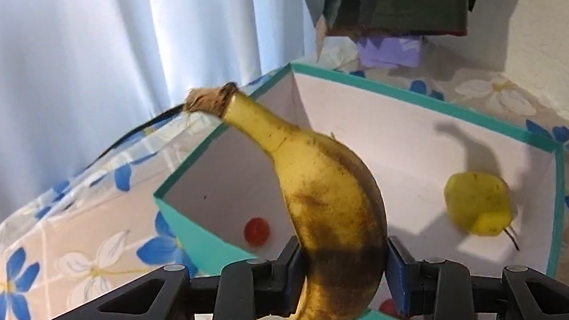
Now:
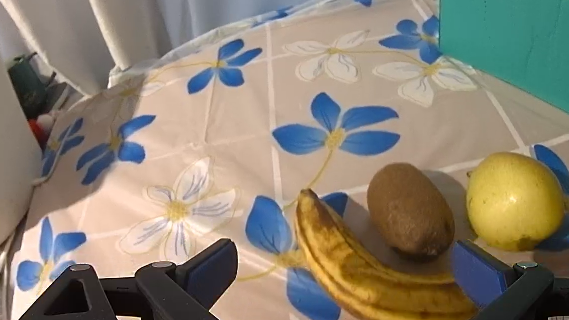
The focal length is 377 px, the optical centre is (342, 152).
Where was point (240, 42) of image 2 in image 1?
[22, 252]
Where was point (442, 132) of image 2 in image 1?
out of view
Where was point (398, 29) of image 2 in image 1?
[156, 228]
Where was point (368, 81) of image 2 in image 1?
out of view
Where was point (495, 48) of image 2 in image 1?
hidden
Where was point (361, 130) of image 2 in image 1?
out of view
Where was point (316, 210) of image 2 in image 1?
out of view
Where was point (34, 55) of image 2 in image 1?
out of view
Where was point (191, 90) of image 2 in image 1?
out of view
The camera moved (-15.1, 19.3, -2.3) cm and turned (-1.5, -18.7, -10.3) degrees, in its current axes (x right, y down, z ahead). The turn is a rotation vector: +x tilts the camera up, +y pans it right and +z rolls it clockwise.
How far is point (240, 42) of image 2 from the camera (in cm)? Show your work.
Same point in image 1: (22, 252)
Lens distortion: too large to triangulate
Estimated depth ≈ 46.2 cm
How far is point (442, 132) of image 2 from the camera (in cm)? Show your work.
Same point in image 1: out of view, so can't triangulate
Estimated depth ≈ 30.8 cm
